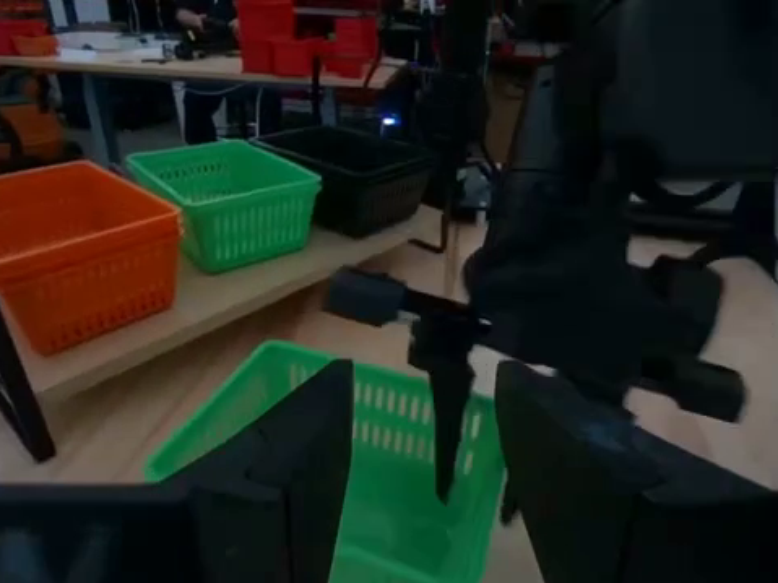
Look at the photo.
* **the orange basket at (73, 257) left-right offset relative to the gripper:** Left by 0.184 m
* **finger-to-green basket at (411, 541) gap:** 0.191 m
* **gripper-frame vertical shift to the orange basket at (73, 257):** Down by 0.023 m
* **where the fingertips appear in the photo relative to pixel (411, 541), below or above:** Above
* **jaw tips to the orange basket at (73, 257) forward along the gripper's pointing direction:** 0.184 m
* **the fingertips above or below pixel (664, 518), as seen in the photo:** Above
